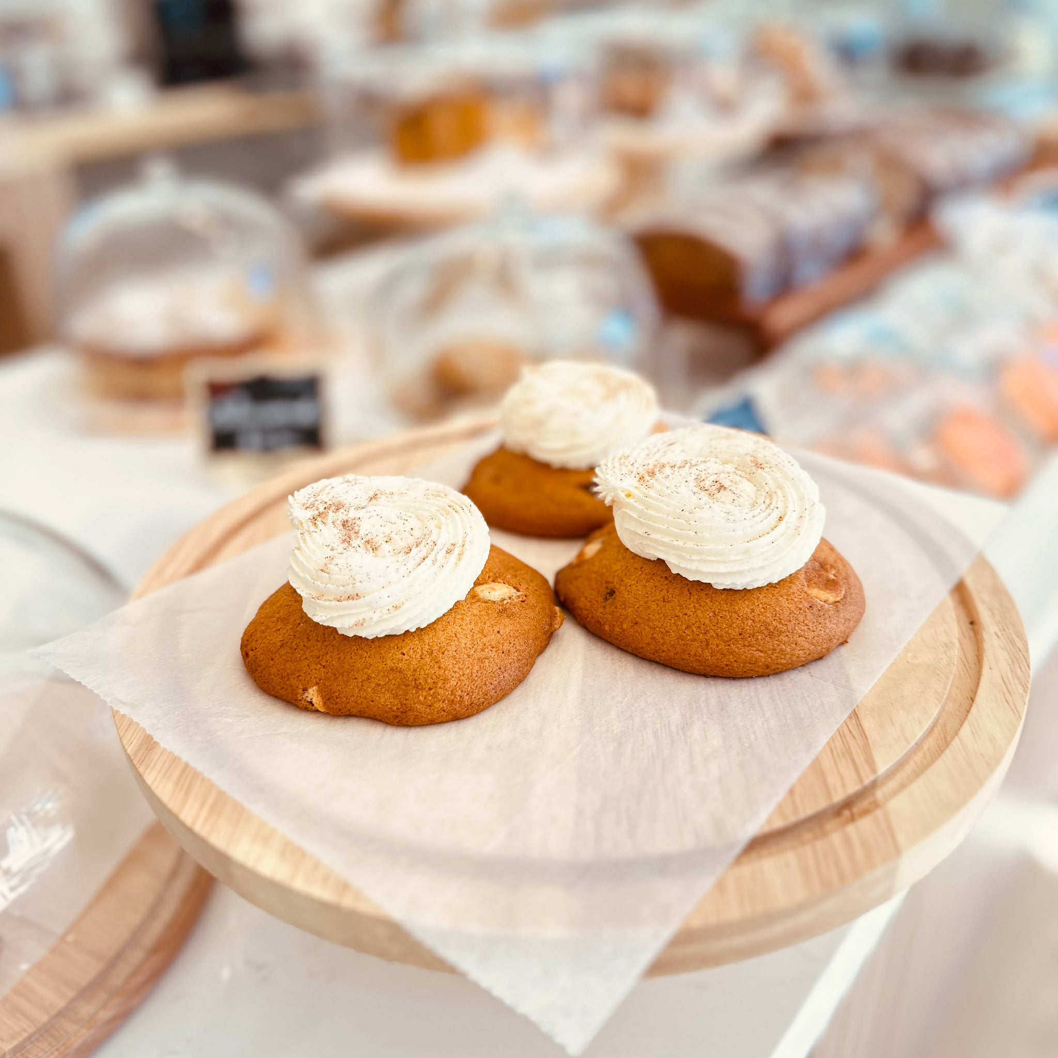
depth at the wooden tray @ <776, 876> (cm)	44.7
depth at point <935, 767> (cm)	47.6
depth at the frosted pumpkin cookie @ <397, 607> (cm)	50.1
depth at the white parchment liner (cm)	48.2
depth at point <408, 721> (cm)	49.9
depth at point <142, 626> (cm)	54.1
